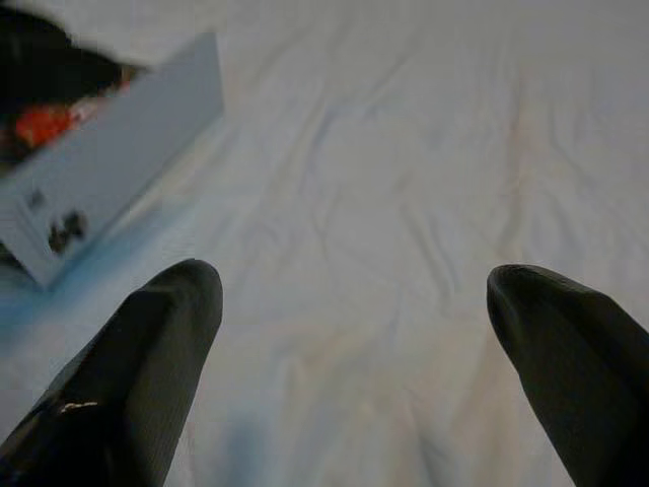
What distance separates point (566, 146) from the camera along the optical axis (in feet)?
1.12

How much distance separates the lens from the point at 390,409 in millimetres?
196

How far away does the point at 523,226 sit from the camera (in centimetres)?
27.7

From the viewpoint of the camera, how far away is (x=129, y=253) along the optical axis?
0.24 meters

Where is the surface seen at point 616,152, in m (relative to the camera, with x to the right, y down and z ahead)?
(0.247, -0.074, 0.343)

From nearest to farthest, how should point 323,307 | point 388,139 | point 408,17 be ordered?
point 323,307, point 388,139, point 408,17

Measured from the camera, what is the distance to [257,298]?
0.23 m

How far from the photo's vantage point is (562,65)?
1.463 ft

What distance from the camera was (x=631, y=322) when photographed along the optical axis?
68mm

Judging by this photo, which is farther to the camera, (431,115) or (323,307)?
(431,115)

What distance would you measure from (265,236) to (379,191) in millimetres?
88

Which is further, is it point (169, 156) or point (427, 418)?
point (169, 156)

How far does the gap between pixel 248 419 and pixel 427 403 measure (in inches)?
3.37

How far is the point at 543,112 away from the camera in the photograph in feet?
1.24

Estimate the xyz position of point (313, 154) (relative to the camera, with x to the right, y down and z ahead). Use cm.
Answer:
(-0.7, -6.4, 30.7)

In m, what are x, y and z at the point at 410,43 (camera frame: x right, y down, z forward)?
(0.096, -0.218, 0.451)

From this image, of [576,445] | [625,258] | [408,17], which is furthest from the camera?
[408,17]

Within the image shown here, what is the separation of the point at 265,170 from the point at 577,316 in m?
0.24

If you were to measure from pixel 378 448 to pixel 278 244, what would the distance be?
0.410ft

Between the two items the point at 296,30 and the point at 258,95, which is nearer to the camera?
the point at 258,95

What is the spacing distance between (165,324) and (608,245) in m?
0.30

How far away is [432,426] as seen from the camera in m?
0.19

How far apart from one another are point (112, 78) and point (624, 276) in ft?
1.01
